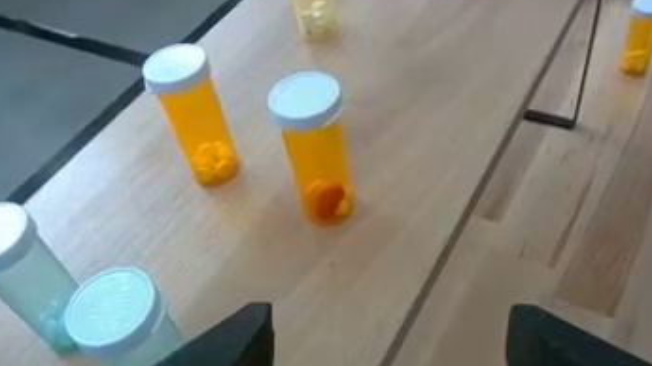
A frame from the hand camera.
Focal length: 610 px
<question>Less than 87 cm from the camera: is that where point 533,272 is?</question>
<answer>yep</answer>
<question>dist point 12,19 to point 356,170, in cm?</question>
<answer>approx. 267 cm</answer>
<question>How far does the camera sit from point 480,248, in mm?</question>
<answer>approx. 408 mm</answer>
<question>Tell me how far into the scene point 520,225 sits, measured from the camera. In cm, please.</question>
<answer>approx. 42 cm</answer>
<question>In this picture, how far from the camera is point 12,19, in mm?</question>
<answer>approx. 2538 mm</answer>
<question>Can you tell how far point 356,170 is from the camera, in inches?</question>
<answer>approx. 11 in</answer>
